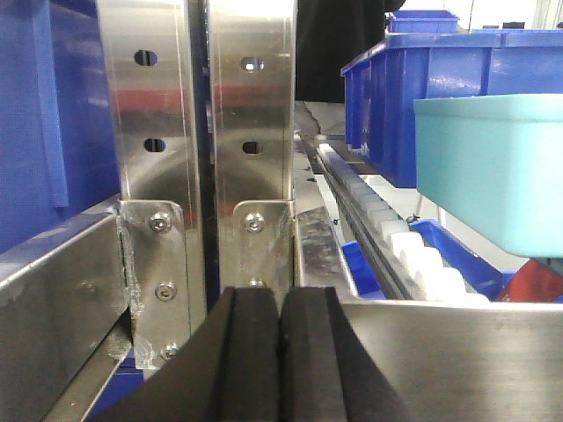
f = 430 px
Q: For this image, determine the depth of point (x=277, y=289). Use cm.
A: 30.6 cm
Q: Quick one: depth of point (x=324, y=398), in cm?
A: 7.0 cm
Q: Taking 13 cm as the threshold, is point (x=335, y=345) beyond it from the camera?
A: no
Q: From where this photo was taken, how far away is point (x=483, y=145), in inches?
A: 12.3 in
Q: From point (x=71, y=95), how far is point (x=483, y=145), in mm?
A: 297 mm
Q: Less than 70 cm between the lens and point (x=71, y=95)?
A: yes
